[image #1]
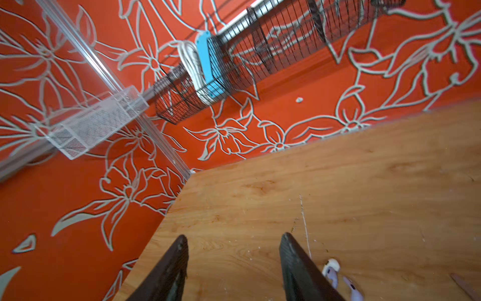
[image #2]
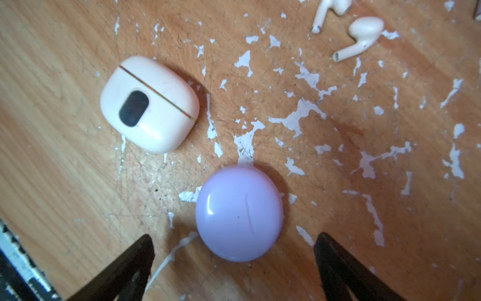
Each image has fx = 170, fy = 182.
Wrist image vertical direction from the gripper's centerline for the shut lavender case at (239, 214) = up
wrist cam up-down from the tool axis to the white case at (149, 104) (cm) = up: 6.5
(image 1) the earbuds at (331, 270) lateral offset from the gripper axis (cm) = right: 16.1
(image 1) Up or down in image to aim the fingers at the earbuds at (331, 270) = down
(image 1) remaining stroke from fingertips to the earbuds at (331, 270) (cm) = 9.8
